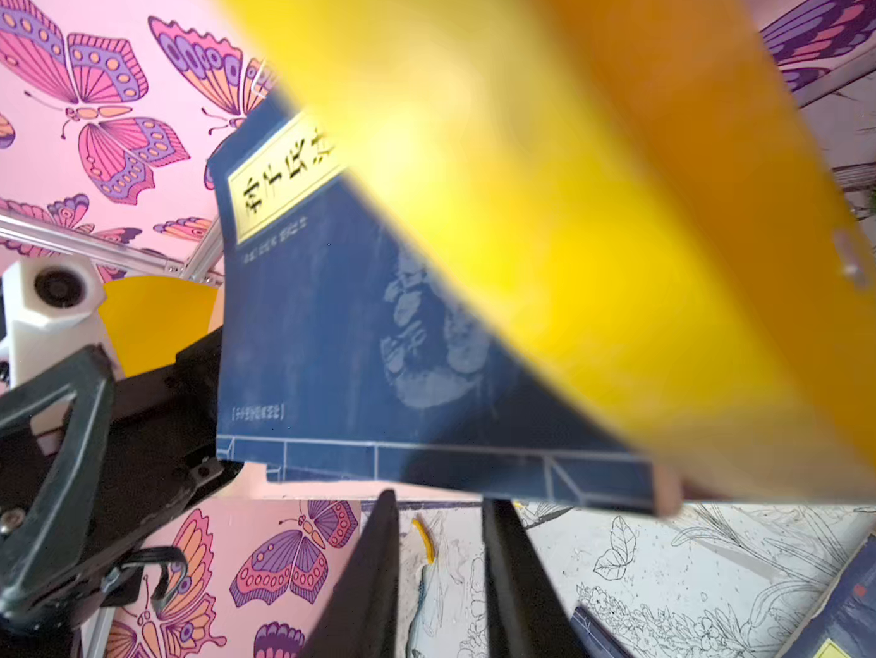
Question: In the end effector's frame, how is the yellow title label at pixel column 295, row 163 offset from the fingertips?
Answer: 5.7 cm left / 4.9 cm up / 10.1 cm forward.

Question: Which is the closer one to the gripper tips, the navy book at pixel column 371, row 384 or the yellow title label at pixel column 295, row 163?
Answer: The navy book.

